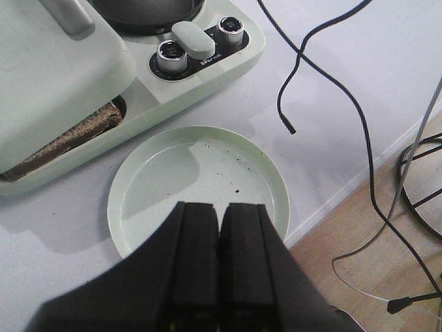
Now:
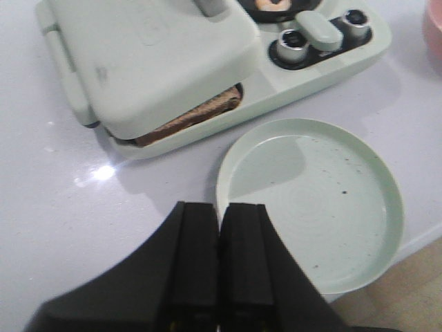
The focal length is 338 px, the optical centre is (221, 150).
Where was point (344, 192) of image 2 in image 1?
[237, 191]
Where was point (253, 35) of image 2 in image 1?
[121, 50]
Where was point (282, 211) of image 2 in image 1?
hidden
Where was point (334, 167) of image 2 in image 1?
[227, 169]
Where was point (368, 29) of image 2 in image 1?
[244, 34]
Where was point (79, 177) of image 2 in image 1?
out of view
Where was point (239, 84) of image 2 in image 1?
[118, 100]
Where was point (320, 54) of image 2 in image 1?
[201, 63]
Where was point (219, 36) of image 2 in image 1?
[83, 54]
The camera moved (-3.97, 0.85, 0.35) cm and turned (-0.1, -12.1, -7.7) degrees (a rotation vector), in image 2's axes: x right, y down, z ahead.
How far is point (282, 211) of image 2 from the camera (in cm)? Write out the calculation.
In image 1: hidden, so can't triangulate
Depth ≈ 34.9 cm
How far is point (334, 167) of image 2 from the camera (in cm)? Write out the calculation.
In image 1: (227, 169)
Lens distortion: small
Corrected for the turn = (227, 169) rotated by (0.1, 12.1, 7.7) degrees = (297, 174)
Disparity in x = 297 - 334 = -37 px
Pixels from centre = 297 - 221 = 76 px
Depth = (focal length * move right - pixels from centre * move ahead) / disparity = (338 * (-3.97) - 76 * 0.35) / (-37) = (-1341.86 - 26.6) / (-37) = -1368.46 / (-37) = 37.0 cm
